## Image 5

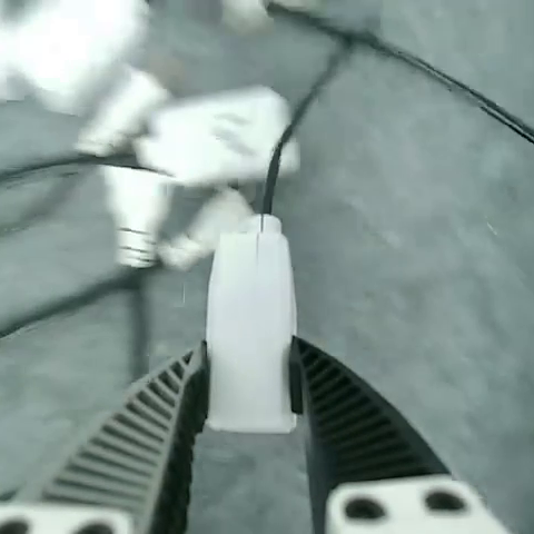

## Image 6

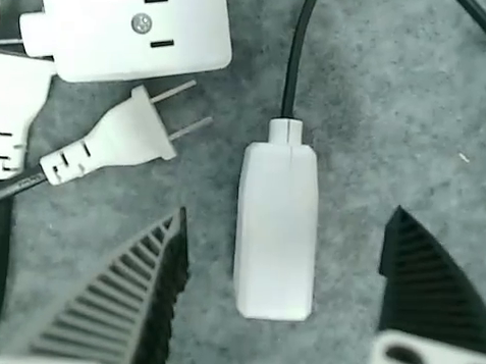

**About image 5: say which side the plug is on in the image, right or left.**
left

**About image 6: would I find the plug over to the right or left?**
left

